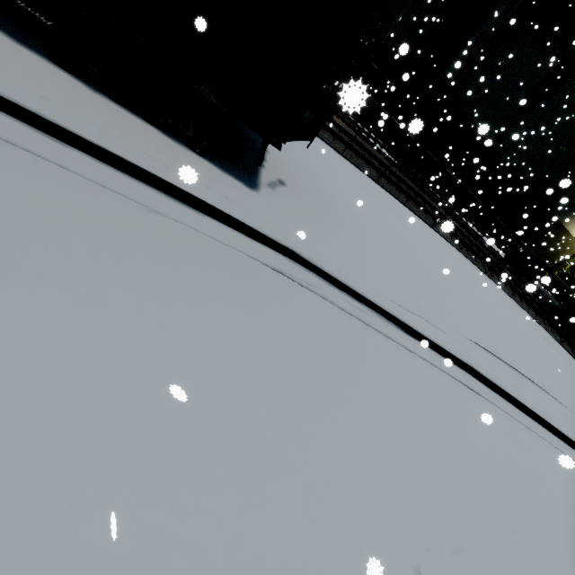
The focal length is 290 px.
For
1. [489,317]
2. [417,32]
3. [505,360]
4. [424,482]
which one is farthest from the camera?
[417,32]

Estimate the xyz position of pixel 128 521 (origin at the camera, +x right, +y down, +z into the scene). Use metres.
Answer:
(-1.06, 1.56, 1.92)

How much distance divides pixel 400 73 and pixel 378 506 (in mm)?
25782

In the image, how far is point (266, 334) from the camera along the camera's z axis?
363 centimetres

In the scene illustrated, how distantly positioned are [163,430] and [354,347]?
10.0 feet

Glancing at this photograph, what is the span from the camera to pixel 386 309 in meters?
5.40

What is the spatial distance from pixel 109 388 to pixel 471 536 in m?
4.60

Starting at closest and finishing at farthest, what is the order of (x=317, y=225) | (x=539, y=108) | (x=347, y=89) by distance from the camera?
(x=347, y=89)
(x=317, y=225)
(x=539, y=108)

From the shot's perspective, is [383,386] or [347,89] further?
[383,386]

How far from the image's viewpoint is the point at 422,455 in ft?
13.1

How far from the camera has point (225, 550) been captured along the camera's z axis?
83.6 inches

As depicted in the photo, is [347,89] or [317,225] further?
[317,225]

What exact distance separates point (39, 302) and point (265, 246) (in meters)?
2.95

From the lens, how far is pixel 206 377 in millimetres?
2826

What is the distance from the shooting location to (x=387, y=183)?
13.2 metres

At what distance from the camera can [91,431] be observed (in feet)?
6.81

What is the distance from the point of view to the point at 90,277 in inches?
108

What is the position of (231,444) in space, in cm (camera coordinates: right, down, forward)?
(-51, 142, 260)

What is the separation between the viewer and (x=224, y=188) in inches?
181

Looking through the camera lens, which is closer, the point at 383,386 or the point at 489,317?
the point at 383,386

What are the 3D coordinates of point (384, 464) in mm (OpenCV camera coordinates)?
(1167, 2144, 3475)

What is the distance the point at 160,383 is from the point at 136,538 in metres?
1.05

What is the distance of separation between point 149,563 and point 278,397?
1.64 metres
